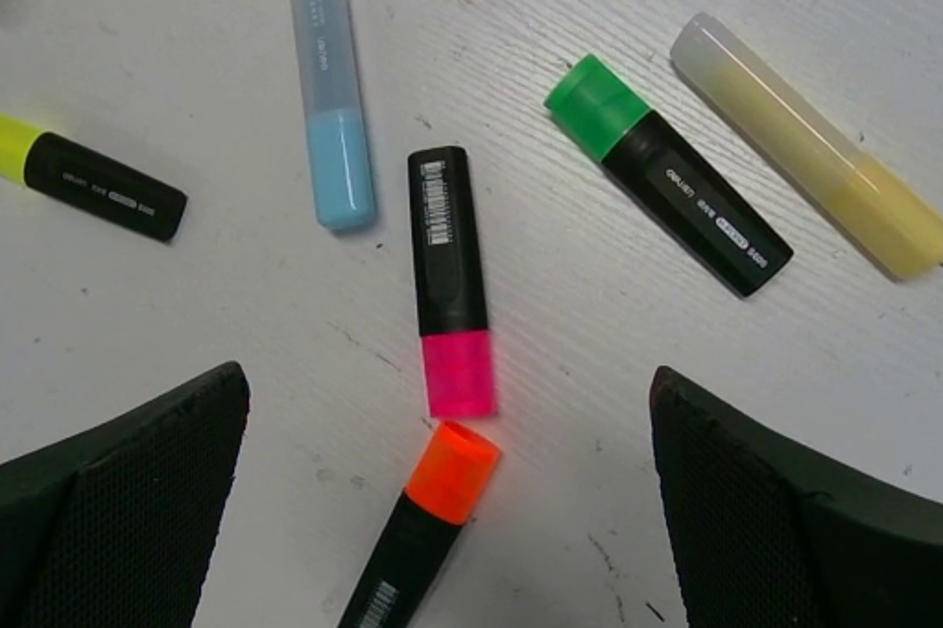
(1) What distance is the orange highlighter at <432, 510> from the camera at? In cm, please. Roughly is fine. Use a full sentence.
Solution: From the lens, the orange highlighter at <432, 510> is about 28 centimetres away.
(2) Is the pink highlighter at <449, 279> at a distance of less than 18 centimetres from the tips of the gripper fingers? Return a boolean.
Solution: true
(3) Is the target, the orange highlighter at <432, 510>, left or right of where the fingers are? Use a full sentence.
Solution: To grasp the orange highlighter at <432, 510>, the jaws have to slide left.
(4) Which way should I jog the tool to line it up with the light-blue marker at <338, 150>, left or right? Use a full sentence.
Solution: Measured against the claw, the light-blue marker at <338, 150> lies left.
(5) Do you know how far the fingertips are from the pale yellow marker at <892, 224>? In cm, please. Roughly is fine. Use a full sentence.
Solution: The Euclidean distance from the gripper fingertips to the pale yellow marker at <892, 224> is 18 centimetres.
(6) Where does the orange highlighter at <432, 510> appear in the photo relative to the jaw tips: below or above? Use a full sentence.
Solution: The orange highlighter at <432, 510> appears below the jaw tips in the photo.
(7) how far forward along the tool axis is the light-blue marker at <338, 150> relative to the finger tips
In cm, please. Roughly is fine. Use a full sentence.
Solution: The light-blue marker at <338, 150> lies ahead of the gripper tips, along the gripper axis, by 15 centimetres.
